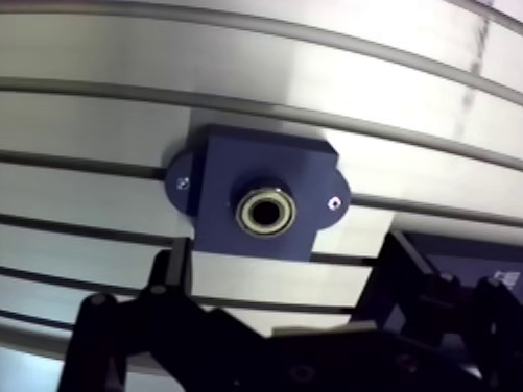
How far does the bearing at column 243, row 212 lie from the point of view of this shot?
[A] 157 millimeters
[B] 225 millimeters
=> [B]
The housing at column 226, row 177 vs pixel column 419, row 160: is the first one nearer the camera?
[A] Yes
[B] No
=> [A]
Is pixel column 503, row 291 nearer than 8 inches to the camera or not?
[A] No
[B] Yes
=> [B]
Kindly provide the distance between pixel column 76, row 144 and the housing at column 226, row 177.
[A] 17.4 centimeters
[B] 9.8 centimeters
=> [B]
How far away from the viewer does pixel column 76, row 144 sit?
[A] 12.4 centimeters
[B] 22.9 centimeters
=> [B]
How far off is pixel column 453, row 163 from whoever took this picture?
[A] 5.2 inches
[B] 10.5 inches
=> [B]
